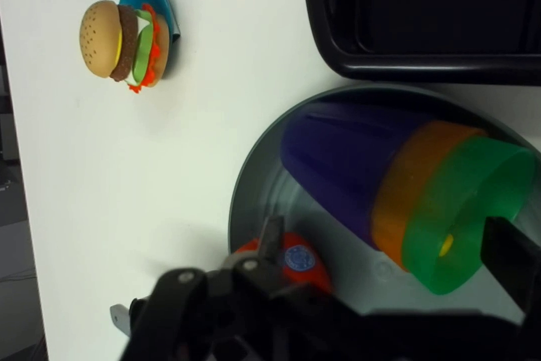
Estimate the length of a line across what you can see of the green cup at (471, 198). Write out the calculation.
True size ≈ 7.2 cm
Endpoints: (416, 277), (510, 143)
Size in pixels = √((510 - 416)² + (277 - 143)²) = 164 px
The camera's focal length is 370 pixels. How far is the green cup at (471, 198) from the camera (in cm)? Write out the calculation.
Depth = focal length · true size / size in pixels = 370 · 7.2 / 164 = 16.2 cm
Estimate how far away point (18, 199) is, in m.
2.33
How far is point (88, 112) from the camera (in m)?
0.49
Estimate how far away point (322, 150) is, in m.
0.20
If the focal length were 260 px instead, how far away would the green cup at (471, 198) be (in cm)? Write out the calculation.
Depth = focal length · true size / size in pixels = 260 · 7.2 / 164 = 11.4 cm
